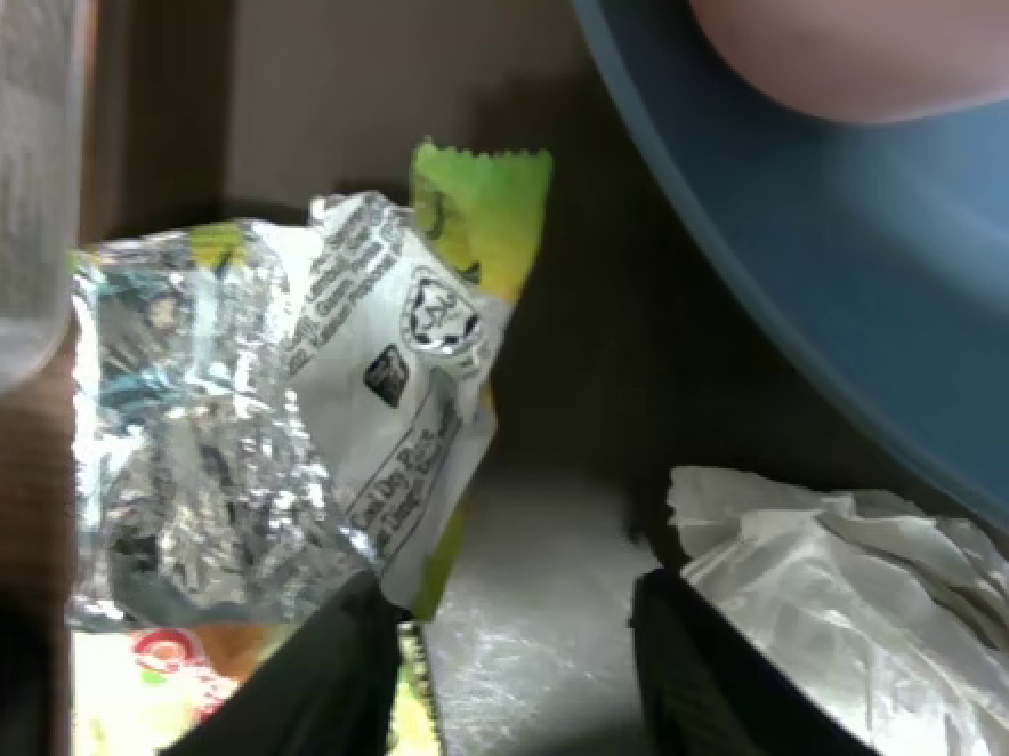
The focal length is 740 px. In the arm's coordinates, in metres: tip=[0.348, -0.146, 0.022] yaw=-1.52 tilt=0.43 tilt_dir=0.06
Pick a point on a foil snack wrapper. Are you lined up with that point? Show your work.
Foil snack wrapper: at (220, 540)
Going straight down, the gripper lands at: (502, 542)
Offset right in the picture ≈ -0.040 m
Offset up in the picture ≈ 0.005 m
Picture right, in the arm's axes = (cos(yaw), sin(yaw)) = (cos(-1.52), sin(-1.52)) = (0.051, -0.999)
Picture up, in the arm's axes = (-sin(yaw), cos(yaw)) = (0.999, 0.051)
Move = offset right × picture right + offset up × picture up = -0.040 × (0.051, -0.999) + 0.005 × (0.999, 0.051) = (0.003, 0.040) m
New position = tip + move = (0.348, -0.146) + (0.003, 0.040) = (0.351, -0.106) m
Length of the move = √(0.003² + 0.040²) = 0.040 m
Lined up (within 0.02 m)? 0.040 ≥ 0.02, so no
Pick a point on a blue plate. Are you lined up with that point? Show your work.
Blue plate: at (971, 256)
Going straight down, the gripper lands at: (502, 542)
Offset right in the picture ≈ 0.075 m
Offset up in the picture ≈ 0.048 m
Picture right, in the arm's axes = (cos(yaw), sin(yaw)) = (cos(-1.52), sin(-1.52)) = (0.051, -0.999)
Picture up, in the arm's axes = (-sin(yaw), cos(yaw)) = (0.999, 0.051)
Move = offset right × picture right + offset up × picture up = 0.075 × (0.051, -0.999) + 0.048 × (0.999, 0.051) = (0.052, -0.072) m
New position = tip + move = (0.348, -0.146) + (0.052, -0.072) = (0.400, -0.218) m
Length of the move = √(0.052² + (-0.072)²) = 0.089 m
Lined up (within 0.02 m)? 0.089 ≥ 0.02, so no
